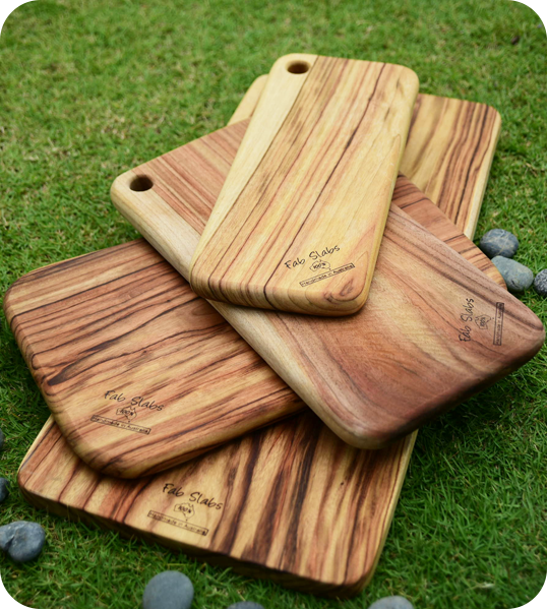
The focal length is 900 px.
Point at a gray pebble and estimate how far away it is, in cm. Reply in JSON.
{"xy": [513, 273], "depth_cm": 79.0}
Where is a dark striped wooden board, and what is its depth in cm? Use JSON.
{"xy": [365, 345], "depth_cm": 66.6}
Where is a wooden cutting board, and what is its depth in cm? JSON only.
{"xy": [284, 492], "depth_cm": 65.7}
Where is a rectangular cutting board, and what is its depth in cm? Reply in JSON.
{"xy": [300, 568], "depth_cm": 62.6}
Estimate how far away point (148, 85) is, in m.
1.014
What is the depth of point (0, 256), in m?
0.857
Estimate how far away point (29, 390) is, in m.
0.757
